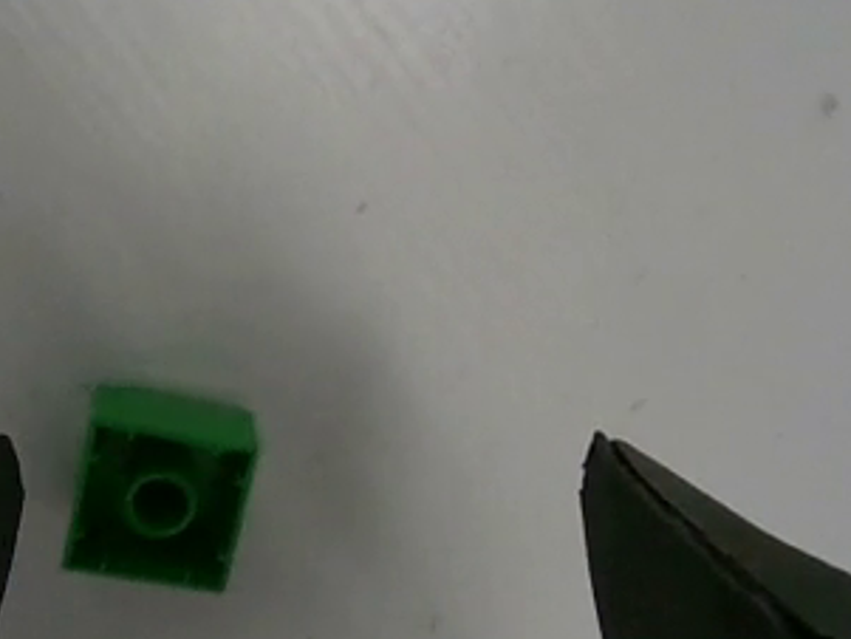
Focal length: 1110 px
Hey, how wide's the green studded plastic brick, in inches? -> 1.2 inches
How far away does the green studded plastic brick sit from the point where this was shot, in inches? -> 8.2 inches
